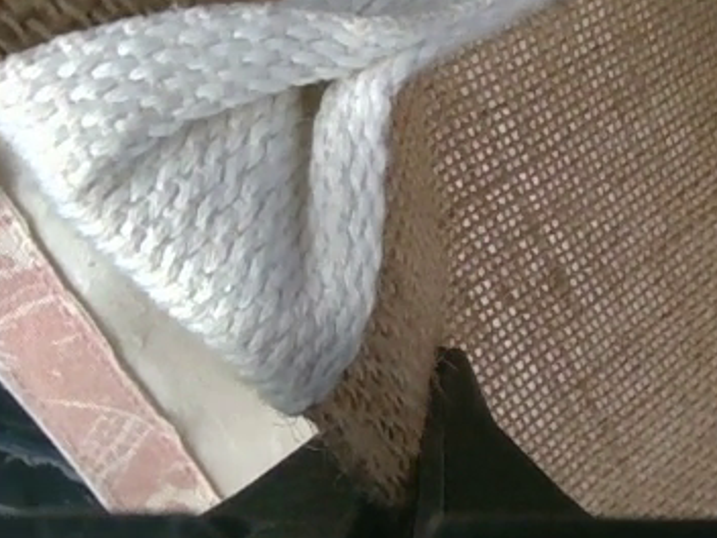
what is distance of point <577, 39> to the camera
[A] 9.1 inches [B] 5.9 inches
[B] 5.9 inches
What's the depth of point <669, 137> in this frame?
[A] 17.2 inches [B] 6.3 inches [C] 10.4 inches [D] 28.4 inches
[B] 6.3 inches
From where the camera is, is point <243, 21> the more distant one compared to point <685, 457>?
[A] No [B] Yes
[A] No
